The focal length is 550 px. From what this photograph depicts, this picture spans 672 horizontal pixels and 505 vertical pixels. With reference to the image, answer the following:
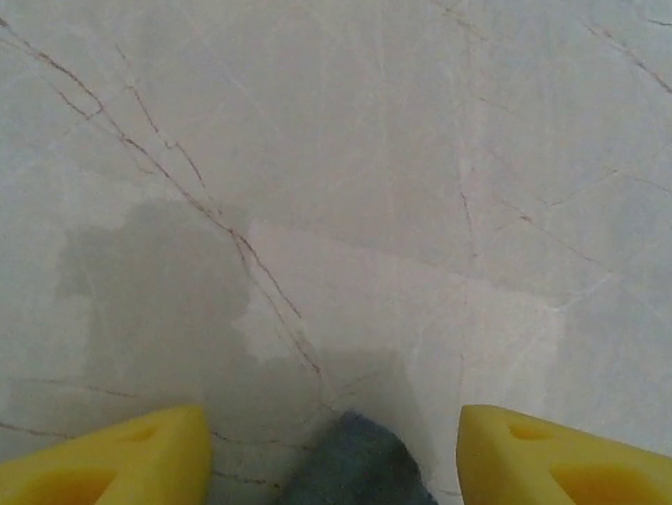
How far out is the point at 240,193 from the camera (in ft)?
0.32

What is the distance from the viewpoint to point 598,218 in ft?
0.40

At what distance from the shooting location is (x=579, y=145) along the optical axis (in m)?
0.12

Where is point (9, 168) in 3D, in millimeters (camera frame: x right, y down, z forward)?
(-53, -14, 87)

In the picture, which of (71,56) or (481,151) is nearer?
(71,56)

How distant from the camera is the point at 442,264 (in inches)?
4.31

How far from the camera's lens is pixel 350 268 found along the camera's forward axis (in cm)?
10.4

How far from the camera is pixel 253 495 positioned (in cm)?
9.8

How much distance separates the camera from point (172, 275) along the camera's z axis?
3.72 inches

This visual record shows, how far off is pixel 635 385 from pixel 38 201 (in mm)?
126

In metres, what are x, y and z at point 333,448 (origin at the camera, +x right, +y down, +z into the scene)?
(0.000, 0.036, 0.101)

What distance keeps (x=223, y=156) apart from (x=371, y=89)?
3.2 centimetres

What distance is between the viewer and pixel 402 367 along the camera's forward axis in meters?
0.11

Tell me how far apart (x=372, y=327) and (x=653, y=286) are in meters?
0.07

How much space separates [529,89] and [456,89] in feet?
0.06

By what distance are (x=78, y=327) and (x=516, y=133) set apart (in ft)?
0.30

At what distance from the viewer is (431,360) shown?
0.11 m

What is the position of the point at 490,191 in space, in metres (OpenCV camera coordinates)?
(0.032, -0.013, 0.113)

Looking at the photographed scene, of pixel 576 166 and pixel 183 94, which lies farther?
pixel 576 166
